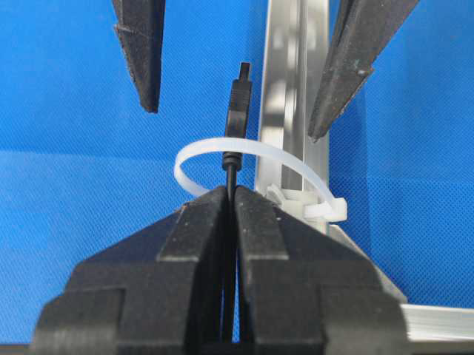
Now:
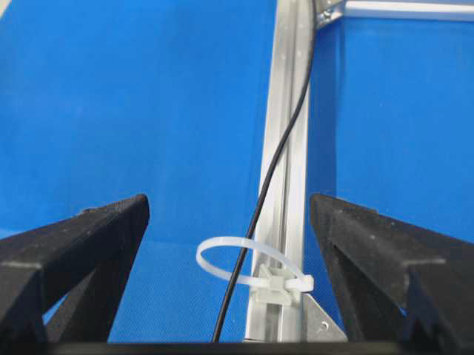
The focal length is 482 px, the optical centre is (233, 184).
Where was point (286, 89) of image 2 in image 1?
out of view
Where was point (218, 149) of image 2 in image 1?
[206, 38]
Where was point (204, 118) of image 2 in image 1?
out of view
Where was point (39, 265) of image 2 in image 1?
on the gripper
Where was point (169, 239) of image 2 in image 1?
[141, 157]
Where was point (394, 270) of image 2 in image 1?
on the gripper
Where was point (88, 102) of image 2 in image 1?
out of view
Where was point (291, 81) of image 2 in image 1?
out of view
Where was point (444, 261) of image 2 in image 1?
on the gripper
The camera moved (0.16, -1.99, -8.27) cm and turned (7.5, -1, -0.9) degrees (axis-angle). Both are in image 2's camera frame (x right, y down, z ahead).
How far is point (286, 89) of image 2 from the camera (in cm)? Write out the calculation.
Same point in image 1: out of view, so can't triangulate
Depth by eye ≈ 34.6 cm
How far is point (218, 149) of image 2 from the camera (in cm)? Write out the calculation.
Same point in image 1: (206, 38)
Lens distortion: small
With the camera's turn undone = (206, 38) rotated by (-7.5, 1, 0.9) degrees = (217, 104)
Disparity in y = 104 - 149 = -45 px
Pixels from centre = 104 - 184 = -80 px
Depth = (focal length · move down - pixels from centre · move ahead) / disparity = (482 · (-1.99) - (-80) · (-8.27)) / (-45) = (-959.18 - 661.6) / (-45) = -1620.78 / (-45) = 36.0 cm
